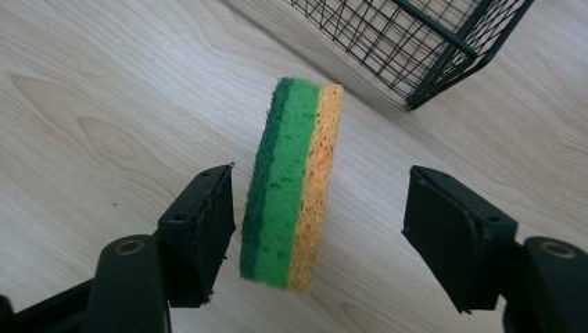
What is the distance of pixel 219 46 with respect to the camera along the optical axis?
8.28 inches

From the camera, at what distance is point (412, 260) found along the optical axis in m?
0.199

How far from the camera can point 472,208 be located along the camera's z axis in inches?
2.85

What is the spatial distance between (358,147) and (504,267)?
142mm

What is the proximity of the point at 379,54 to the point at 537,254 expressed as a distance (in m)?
0.180

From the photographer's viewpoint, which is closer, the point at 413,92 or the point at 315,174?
the point at 315,174

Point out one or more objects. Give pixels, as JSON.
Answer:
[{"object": "sponge", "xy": [291, 183]}]

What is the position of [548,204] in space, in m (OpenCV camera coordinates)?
(0.175, 0.026, 0.204)

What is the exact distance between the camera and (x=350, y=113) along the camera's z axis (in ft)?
0.682

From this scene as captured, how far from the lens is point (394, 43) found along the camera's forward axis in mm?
213

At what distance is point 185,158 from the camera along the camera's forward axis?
202 millimetres

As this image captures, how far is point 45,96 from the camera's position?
8.01 inches

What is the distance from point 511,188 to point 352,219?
0.366ft

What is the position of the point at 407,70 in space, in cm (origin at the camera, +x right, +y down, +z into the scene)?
(8.0, -6.8, 21.1)

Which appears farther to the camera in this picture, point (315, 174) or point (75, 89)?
point (75, 89)

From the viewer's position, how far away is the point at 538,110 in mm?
211

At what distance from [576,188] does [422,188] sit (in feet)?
0.627
